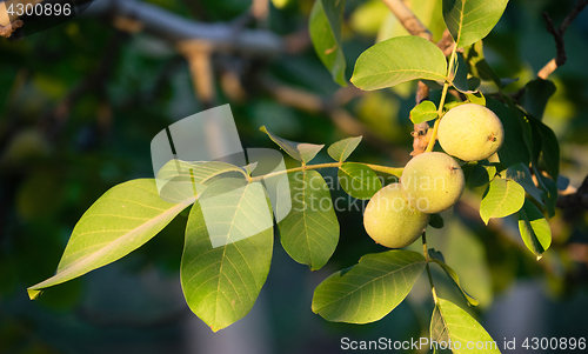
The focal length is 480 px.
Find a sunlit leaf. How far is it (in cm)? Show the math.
Position in the image: (113, 229)
Opposite edges: (28, 292), (193, 194)
Apparent size = sqrt((193 - 28)^2 + (292 - 194)^2) = 192 px
Physical size ≈ 13.1 cm
Distance from the camera = focal length * physical size / apparent size = 480 * 13.1 / 192 = 32.8 cm
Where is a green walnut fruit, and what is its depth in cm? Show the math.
Position in the image: (393, 218)
Opposite edges: (372, 198), (415, 239)
Apparent size = sqrt((415 - 372)^2 + (239 - 198)^2) = 59 px
Physical size ≈ 4.1 cm
Distance from the camera = focal length * physical size / apparent size = 480 * 4.1 / 59 = 33.4 cm
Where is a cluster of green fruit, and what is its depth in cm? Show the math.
Position in the image: (433, 177)
Opposite edges: (375, 240), (492, 112)
Apparent size = sqrt((492 - 375)^2 + (240 - 112)^2) = 173 px
Physical size ≈ 11.2 cm
Distance from the camera = focal length * physical size / apparent size = 480 * 11.2 / 173 = 31.1 cm
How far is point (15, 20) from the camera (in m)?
0.359
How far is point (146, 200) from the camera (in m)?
0.335
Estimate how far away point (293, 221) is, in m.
0.334
